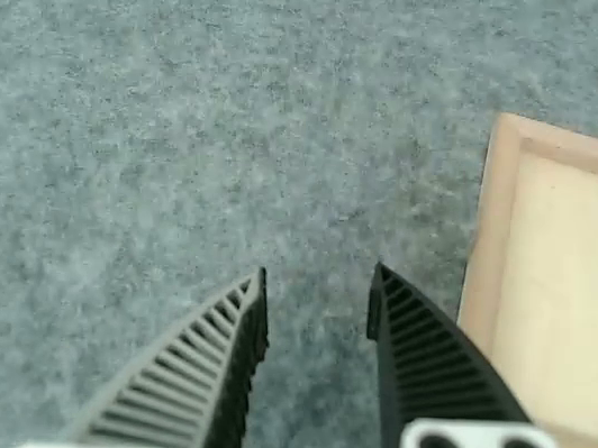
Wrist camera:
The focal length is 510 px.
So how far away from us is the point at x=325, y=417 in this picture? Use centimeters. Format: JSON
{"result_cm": 15.1}
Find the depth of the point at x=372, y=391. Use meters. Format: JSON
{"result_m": 0.155}
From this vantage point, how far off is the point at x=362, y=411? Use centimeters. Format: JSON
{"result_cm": 15.3}
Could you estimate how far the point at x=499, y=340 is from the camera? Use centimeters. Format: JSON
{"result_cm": 16.3}
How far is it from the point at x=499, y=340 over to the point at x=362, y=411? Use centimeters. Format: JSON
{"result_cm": 5.1}
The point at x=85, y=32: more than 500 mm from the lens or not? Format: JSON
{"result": false}
